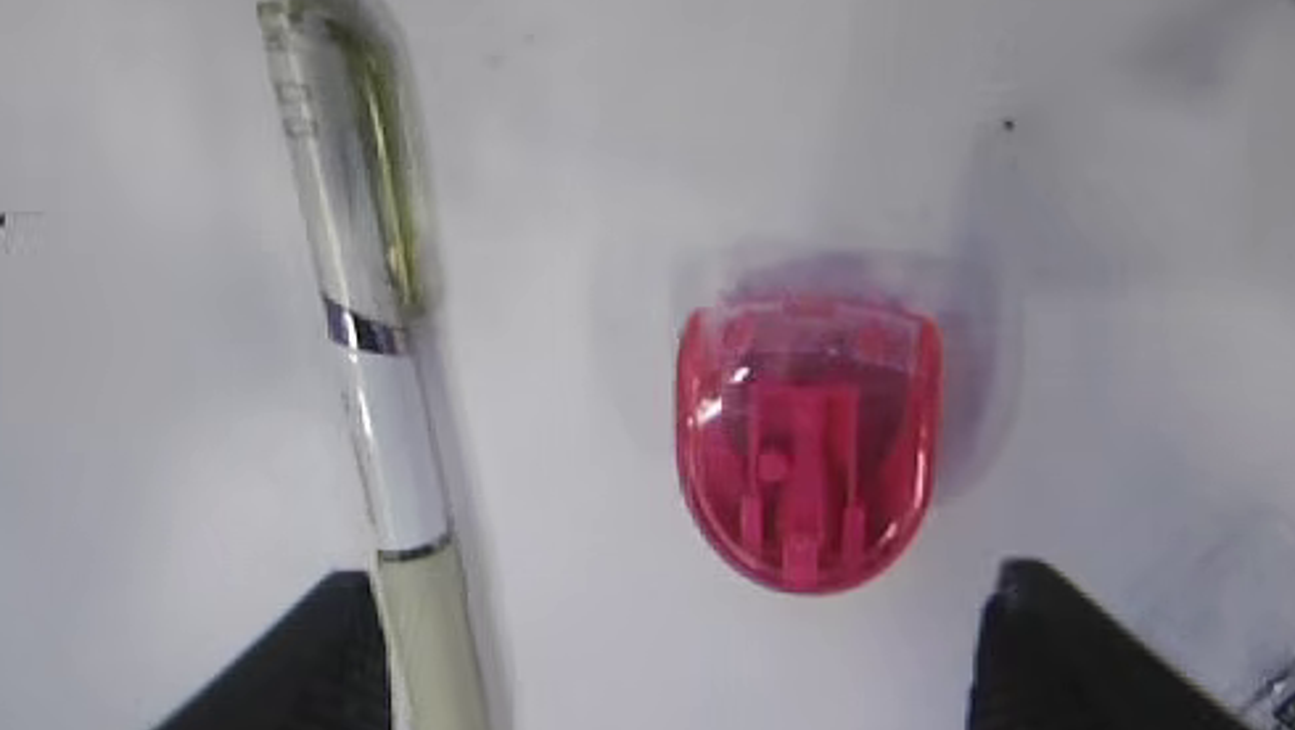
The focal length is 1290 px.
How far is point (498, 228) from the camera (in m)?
0.20
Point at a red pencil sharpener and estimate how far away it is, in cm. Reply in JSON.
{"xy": [812, 395], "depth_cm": 17.7}
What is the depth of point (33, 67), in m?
0.21
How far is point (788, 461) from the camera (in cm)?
17.8
